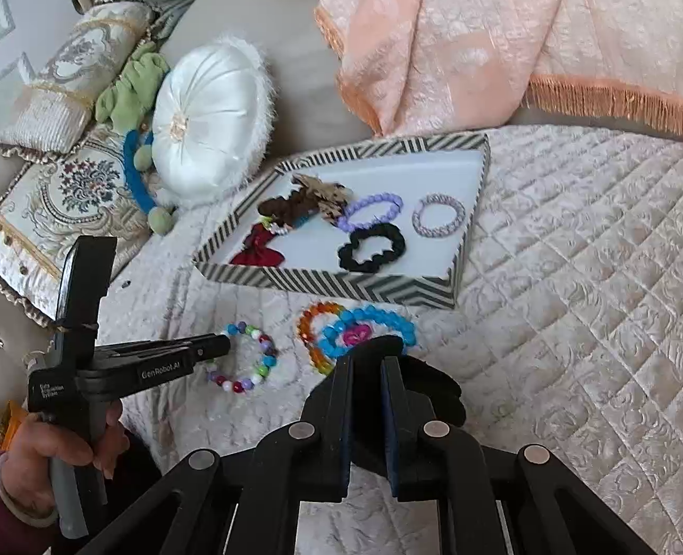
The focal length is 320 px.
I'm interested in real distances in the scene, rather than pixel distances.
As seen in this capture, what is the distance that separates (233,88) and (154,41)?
57.6 centimetres

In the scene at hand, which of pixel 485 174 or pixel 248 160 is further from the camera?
pixel 248 160

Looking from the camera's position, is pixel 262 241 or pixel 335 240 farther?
pixel 262 241

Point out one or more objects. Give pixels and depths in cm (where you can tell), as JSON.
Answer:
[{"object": "orange bracelet", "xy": [306, 327]}, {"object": "peach fringed throw", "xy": [540, 17]}, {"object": "black pouch", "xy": [435, 395]}, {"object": "blue bracelet", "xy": [384, 319]}, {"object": "striped tray", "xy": [336, 282], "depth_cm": 26.6}, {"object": "multicoloured bead bracelet", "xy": [257, 353]}]

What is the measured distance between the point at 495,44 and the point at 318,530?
0.538 meters

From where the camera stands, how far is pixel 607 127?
305 millimetres

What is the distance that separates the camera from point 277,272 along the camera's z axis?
11.66 inches

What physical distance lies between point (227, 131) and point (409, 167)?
36.0cm

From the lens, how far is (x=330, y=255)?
13.19 inches

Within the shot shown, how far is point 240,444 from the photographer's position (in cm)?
21.5

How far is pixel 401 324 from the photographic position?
0.764 feet

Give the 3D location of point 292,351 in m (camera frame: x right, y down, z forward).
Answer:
(-0.042, 0.062, 0.265)

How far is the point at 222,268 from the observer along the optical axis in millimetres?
353

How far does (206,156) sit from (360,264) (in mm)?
459

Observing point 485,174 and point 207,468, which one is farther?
point 485,174

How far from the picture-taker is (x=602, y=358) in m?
0.150

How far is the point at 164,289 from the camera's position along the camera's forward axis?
1.505 feet

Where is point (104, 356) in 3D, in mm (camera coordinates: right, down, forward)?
(-148, 48, 157)
